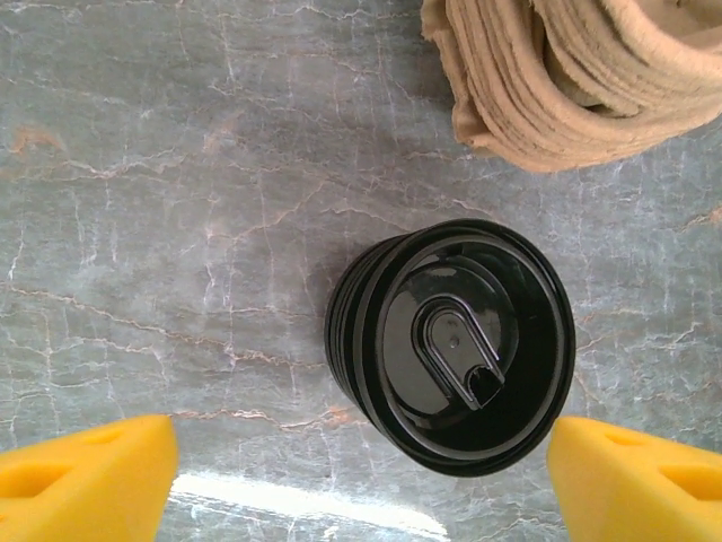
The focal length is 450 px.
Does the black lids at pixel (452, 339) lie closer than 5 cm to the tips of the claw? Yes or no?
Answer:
no
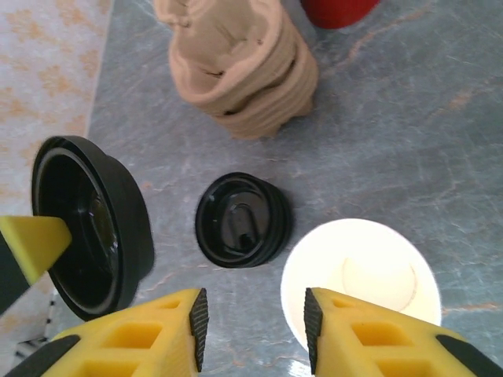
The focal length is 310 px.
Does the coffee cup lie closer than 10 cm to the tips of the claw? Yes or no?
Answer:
no
